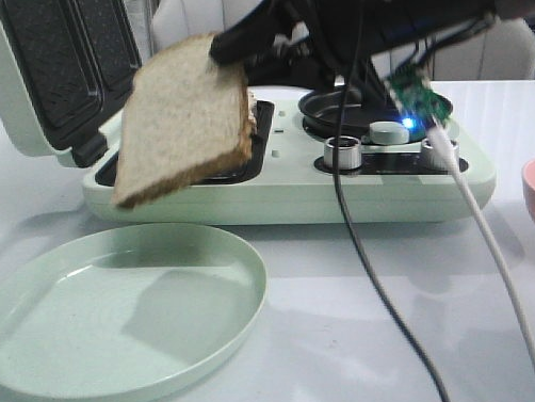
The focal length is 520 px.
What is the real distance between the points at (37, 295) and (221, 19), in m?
1.566
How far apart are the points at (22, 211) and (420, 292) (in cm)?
39.2
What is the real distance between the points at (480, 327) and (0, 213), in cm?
45.3
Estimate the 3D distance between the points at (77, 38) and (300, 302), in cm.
32.4
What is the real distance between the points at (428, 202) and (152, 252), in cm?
23.0
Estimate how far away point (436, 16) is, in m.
0.289
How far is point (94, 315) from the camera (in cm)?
35.5
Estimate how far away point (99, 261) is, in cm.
41.8
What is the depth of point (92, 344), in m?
0.328
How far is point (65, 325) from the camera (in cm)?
34.6
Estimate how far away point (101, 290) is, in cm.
38.3
